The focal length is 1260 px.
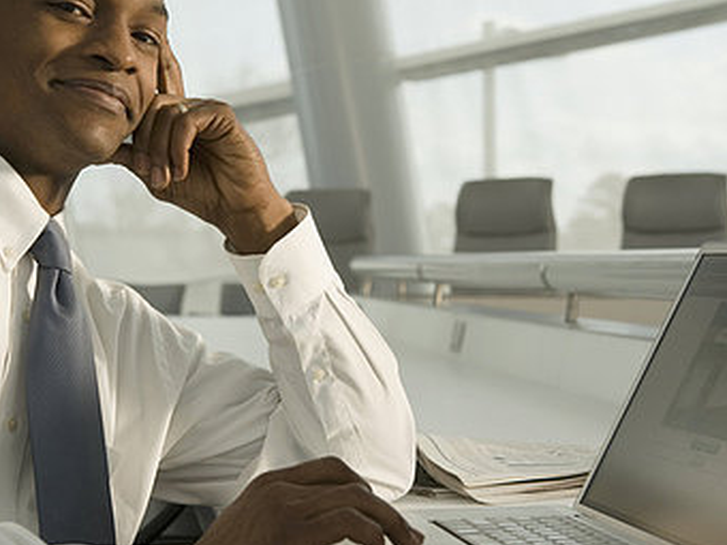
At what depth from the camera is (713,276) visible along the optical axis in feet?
3.99

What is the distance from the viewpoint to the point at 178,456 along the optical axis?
1.56 metres

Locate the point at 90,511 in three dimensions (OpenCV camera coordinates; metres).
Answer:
(-0.27, 0.24, 1.24)

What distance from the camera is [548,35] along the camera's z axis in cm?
861

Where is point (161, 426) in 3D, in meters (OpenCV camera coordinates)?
(-0.24, 0.18, 1.49)

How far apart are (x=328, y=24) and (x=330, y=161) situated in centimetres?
98

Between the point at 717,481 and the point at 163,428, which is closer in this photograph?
the point at 717,481

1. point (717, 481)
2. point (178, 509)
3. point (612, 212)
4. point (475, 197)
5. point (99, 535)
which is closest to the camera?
point (717, 481)

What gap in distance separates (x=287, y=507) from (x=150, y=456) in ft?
1.59

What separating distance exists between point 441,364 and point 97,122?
6.00 feet

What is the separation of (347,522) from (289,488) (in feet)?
0.20

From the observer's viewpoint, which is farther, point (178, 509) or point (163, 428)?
point (178, 509)

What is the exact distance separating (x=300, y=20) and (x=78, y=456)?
801cm

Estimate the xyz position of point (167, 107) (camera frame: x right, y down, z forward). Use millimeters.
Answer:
(-230, -193, 1470)

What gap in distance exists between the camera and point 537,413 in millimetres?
2110

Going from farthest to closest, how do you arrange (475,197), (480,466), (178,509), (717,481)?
(475,197), (178,509), (480,466), (717,481)

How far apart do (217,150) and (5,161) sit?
0.96ft

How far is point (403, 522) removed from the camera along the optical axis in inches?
41.1

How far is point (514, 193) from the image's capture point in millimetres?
6869

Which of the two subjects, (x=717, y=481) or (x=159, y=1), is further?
(x=159, y=1)

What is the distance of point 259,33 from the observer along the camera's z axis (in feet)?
30.4

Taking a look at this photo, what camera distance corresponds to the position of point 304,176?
940cm

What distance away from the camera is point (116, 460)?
146 centimetres
